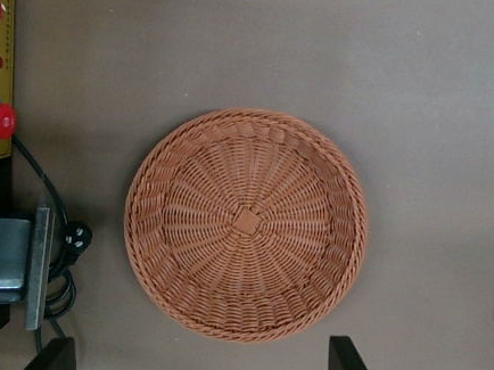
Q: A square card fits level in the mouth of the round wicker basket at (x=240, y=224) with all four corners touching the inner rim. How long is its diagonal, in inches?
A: 11
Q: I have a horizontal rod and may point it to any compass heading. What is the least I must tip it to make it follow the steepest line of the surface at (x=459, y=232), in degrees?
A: 0
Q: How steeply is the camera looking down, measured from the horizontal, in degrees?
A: 78
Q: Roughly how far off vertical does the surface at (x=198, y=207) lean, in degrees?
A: 88
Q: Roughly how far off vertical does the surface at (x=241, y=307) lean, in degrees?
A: 51
